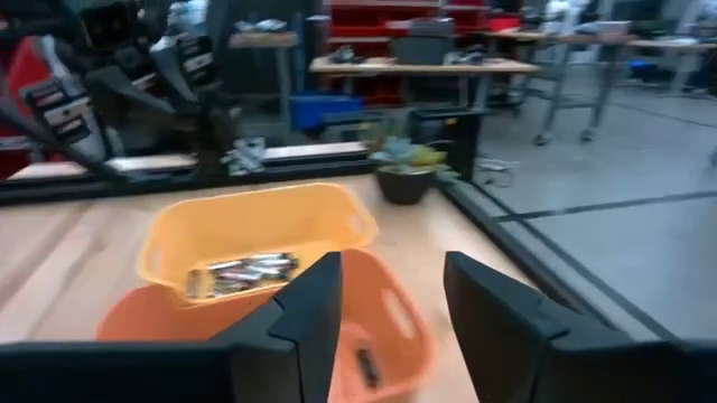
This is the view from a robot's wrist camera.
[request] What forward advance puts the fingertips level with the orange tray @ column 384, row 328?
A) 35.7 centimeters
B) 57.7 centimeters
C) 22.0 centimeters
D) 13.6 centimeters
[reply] D) 13.6 centimeters
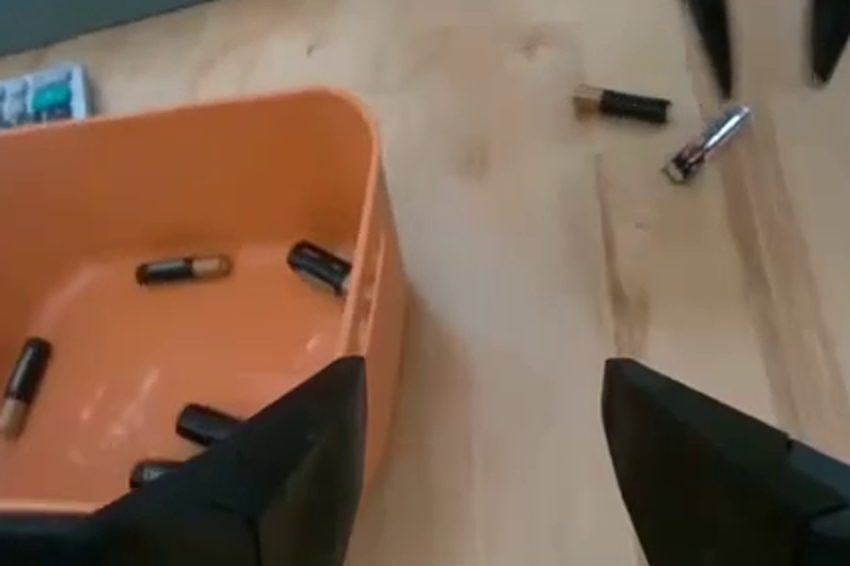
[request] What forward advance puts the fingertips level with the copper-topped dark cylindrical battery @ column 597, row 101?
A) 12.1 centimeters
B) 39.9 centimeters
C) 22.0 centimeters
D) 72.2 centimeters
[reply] C) 22.0 centimeters
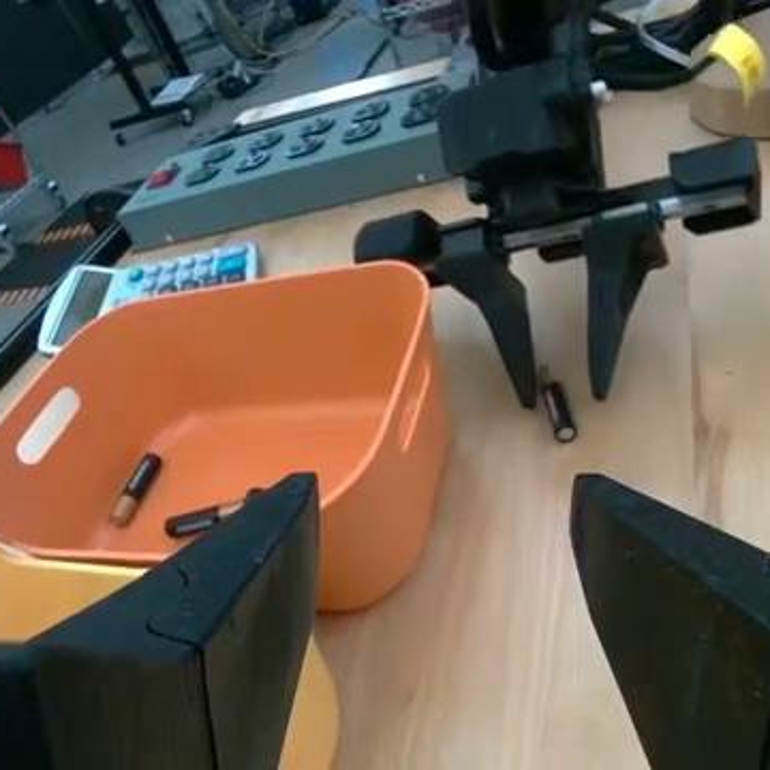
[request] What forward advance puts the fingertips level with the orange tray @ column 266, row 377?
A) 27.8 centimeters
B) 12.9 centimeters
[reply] A) 27.8 centimeters
